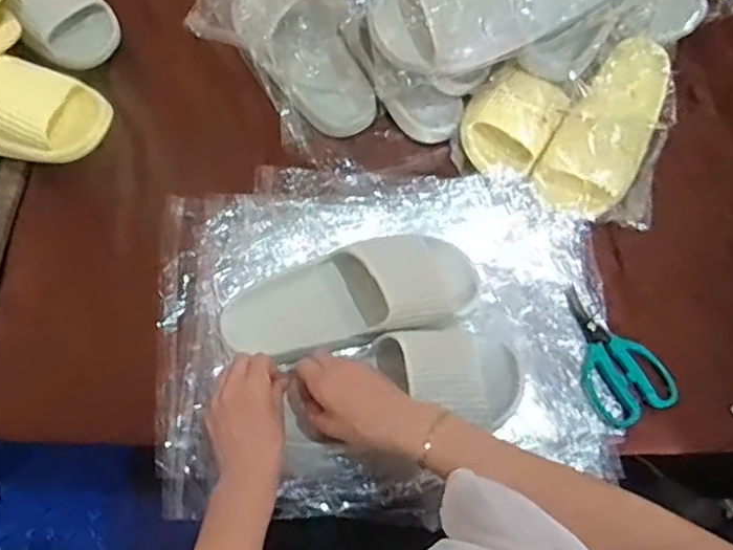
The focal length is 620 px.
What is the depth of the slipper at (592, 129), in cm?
69.6
